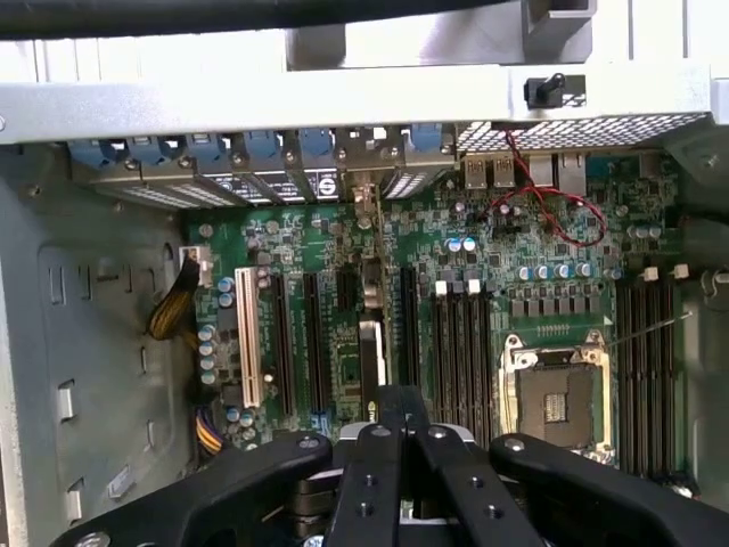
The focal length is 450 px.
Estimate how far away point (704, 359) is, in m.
0.29
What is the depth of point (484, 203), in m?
0.29
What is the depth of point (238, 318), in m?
0.27
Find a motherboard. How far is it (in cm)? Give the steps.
Position in the image: (453, 295)
Edge pixels: (196, 314), (676, 314)
Size in pixels = 676 - 196 = 480 px
Actual size ≈ 31.6 cm
Depth = focal length · actual size / size in pixels = 450 · 31.6 / 480 = 29.6 cm
